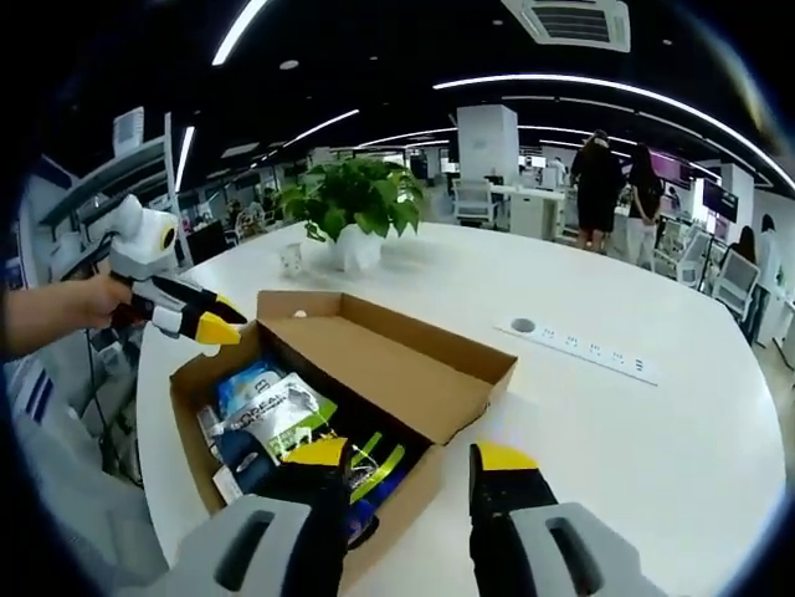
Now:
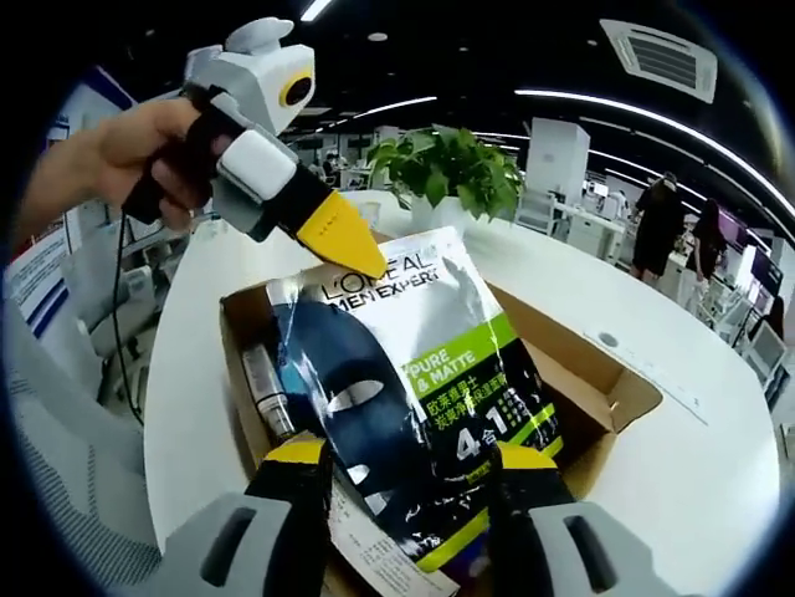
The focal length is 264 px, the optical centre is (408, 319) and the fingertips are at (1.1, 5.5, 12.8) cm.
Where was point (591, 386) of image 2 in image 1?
[484, 381]
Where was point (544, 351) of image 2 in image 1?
[438, 359]
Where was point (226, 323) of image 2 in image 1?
[176, 395]
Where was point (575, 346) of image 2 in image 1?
[458, 347]
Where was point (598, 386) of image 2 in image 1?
[491, 380]
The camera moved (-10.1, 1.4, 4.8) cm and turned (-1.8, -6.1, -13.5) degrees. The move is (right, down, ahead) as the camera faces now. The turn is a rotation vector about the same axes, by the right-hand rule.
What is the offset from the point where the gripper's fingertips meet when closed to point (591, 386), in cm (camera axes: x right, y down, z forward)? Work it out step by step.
In image 1: (484, 381)
Lens distortion: too large to triangulate
Depth by eye: about 23.3 cm
Right of the camera: about 20.3 cm
Down from the camera: about 7.4 cm
From the fingertips = (right, down, depth) - fingertips = (20.3, 7.4, 23.3) - (1.1, 5.5, 12.8) = (19.2, 1.9, 10.5) cm
Between the fingers? no
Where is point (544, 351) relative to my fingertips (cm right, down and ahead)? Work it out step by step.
In image 1: (438, 359)
Lens distortion: too large to triangulate
Depth by eye: about 27.9 cm
Right of the camera: about 16.0 cm
Down from the camera: about 3.7 cm
From the fingertips = (right, down, depth) - fingertips = (16.0, 3.7, 27.9) - (1.1, 5.5, 12.8) = (14.9, -1.8, 15.1) cm
Between the fingers? no
